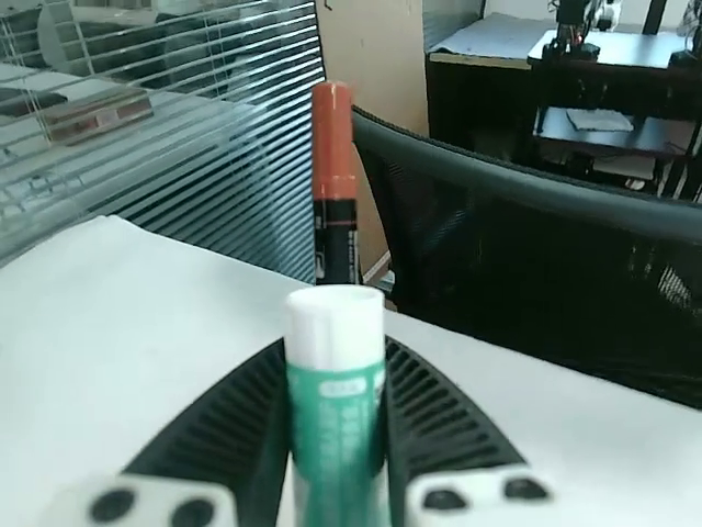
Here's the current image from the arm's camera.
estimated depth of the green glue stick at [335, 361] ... 11 cm
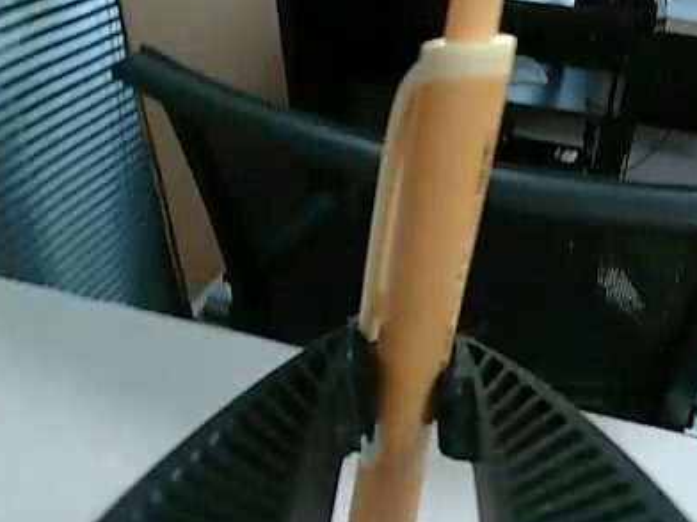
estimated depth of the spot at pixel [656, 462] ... 53 cm
